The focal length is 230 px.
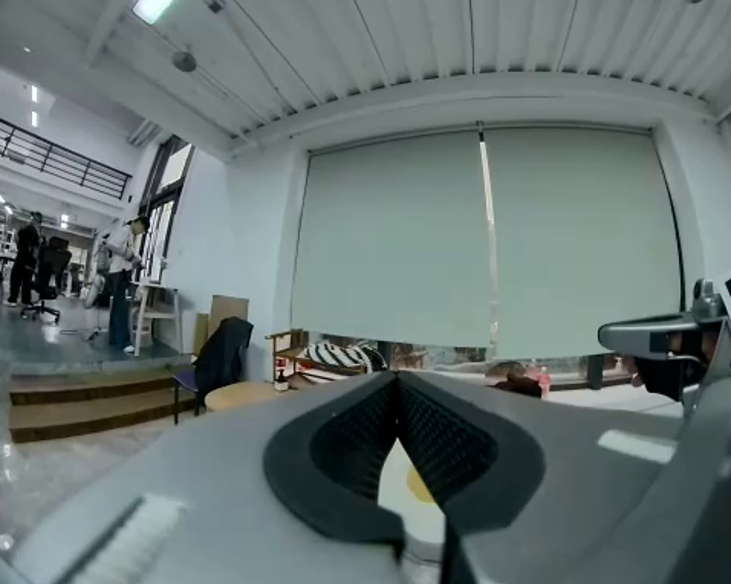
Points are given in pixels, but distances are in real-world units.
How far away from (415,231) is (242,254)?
5.567ft

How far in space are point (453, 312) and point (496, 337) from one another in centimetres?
35.2

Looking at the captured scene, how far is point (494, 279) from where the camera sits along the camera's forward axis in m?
1.469

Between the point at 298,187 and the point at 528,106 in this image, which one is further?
the point at 298,187

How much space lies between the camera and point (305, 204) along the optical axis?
7.037ft

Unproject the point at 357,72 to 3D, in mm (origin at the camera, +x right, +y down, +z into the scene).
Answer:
(-129, -1805, 1411)

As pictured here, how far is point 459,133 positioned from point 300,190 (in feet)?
5.234

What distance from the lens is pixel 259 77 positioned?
143.2cm

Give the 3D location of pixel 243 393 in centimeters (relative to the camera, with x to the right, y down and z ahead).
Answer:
(-75.1, 63.5, 133.1)

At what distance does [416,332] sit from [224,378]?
1391 millimetres

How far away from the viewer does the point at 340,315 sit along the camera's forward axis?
1.940m

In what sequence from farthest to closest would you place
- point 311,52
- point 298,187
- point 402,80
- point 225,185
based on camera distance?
point 225,185, point 298,187, point 402,80, point 311,52

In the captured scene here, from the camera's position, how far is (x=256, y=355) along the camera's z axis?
2.061m

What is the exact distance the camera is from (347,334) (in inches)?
75.13

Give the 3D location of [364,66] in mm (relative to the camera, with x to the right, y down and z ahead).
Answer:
(-65, -1810, 1345)

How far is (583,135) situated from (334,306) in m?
2.639

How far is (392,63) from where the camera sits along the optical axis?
1.302 meters

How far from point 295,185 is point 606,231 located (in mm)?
2729

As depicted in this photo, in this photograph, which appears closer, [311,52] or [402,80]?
[311,52]

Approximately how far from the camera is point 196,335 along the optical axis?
241.8 centimetres

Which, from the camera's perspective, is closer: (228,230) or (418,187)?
(418,187)

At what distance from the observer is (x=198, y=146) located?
206.5 cm

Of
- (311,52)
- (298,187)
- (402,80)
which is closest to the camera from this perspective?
(311,52)
